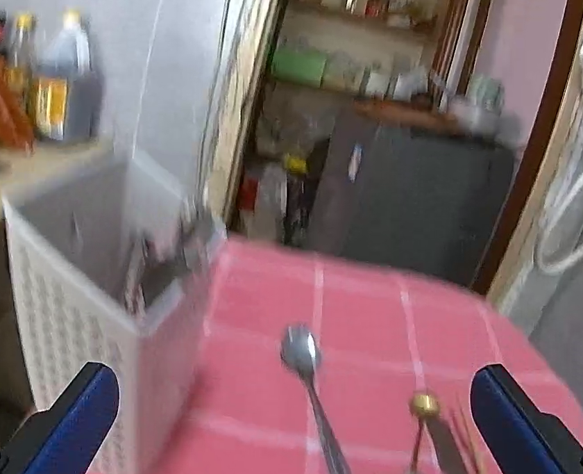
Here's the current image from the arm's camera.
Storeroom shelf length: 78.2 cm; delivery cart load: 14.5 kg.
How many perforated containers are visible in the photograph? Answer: There is one perforated container visible.
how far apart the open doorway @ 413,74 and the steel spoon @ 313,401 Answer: 1859 millimetres
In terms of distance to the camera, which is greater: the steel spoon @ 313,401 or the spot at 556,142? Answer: The spot at 556,142
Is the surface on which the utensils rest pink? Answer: Yes, the utensils rest on a pink surface.
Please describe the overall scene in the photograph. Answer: Several utensils lie on a flat surface in the foreground, with a pale perforated container standing to the left. Behind them, an opening reveals a large dark object and shelves holding assorted items. Dark blue gripper tips appear at the lower left and lower right edges.
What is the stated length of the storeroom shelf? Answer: 78.2 cm
